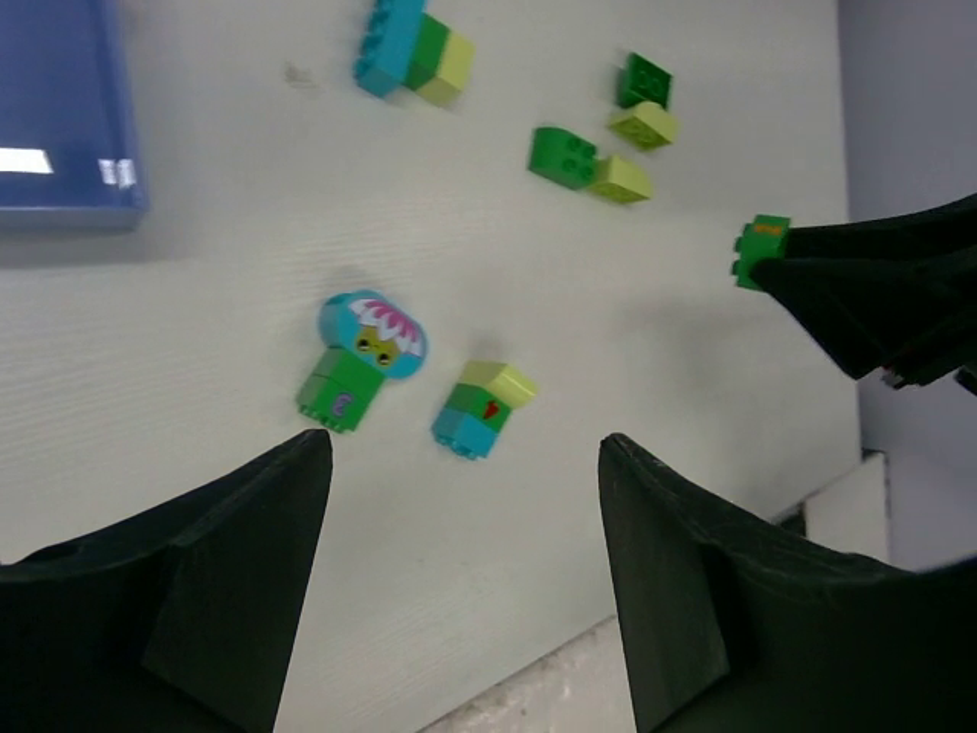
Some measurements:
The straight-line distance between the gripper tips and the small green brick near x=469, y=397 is 244 millimetres.
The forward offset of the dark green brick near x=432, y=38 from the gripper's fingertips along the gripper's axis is 300 millimetres.
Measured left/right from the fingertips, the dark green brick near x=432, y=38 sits 26 millimetres to the left.
